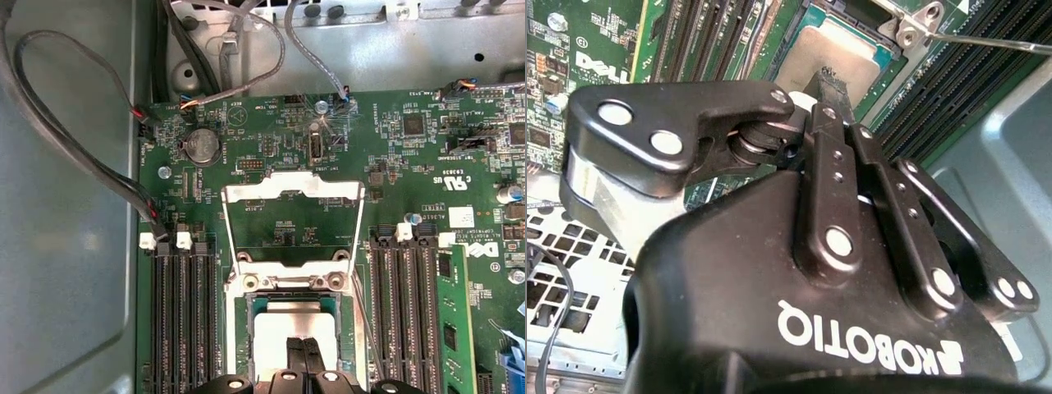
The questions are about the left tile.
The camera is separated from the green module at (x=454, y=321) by 15.5 cm.
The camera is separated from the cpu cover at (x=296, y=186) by 13.7 cm.
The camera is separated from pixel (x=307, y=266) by 17.1 cm.
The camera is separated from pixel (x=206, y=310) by 18.2 cm.
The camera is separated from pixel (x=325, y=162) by 18.7 cm.
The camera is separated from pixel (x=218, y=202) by 19.0 cm.
